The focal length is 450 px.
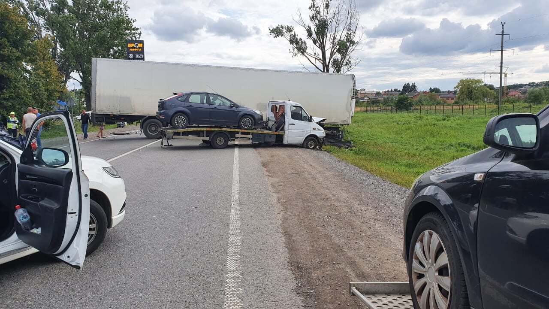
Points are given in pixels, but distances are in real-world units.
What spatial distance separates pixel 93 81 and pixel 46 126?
18910 millimetres

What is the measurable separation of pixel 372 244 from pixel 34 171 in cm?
384

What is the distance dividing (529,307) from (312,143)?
1771 cm

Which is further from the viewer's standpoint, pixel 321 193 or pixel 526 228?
pixel 321 193

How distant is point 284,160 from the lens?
48.2 feet

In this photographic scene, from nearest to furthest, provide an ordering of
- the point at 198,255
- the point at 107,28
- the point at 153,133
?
the point at 198,255, the point at 153,133, the point at 107,28

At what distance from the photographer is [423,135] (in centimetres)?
3108

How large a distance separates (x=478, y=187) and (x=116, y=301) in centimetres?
306

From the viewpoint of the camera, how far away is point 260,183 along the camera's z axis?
32.9 feet

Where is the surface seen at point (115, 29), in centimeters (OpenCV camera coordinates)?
(-1822, -1425, 5128)

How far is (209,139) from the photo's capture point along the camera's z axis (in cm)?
1836

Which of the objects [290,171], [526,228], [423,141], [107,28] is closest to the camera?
[526,228]

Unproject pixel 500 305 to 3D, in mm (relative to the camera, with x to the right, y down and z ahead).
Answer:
(1186, 792, 2355)

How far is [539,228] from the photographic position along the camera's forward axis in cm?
211

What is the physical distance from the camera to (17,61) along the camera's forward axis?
31.5m

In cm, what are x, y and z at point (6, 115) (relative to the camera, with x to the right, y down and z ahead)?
(-1778, -258, 2977)

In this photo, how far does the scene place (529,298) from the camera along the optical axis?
2.15 metres

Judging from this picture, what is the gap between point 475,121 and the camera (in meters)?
37.5

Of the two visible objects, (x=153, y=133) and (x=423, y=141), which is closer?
(x=153, y=133)

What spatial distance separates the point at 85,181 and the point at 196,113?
48.9ft

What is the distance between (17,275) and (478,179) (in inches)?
171

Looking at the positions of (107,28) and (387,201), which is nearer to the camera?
(387,201)

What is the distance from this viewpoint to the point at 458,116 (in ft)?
145
